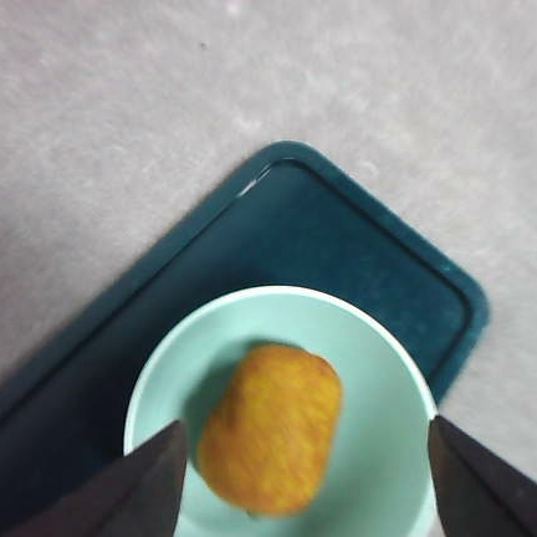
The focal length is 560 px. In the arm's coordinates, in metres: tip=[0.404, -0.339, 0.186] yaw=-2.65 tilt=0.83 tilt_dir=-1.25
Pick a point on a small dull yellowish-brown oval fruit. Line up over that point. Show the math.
Small dull yellowish-brown oval fruit: at (272, 429)
Going straight down, the gripper lands at: (261, 497)
Offset right in the picture ≈ 0.003 m
Offset up in the picture ≈ 0.025 m
Picture right, in the arm's axes = (cos(yaw), sin(yaw)) = (cos(-2.65), sin(-2.65)) = (-0.882, -0.472)
Picture up, in the arm's axes = (-sin(yaw), cos(yaw)) = (0.472, -0.882)
Move = offset right · picture right + offset up · picture up = 0.003 · (-0.882, -0.472) + 0.025 · (0.472, -0.882) = (0.009, -0.023) m
Goal = tip + move = (0.404, -0.339) + (0.009, -0.023) = (0.413, -0.362) m
Distance to move = √(0.009² + (-0.023)²) = 0.025 m
Lined up before moving (within 0.02 m)? 0.025 ≥ 0.02, so no
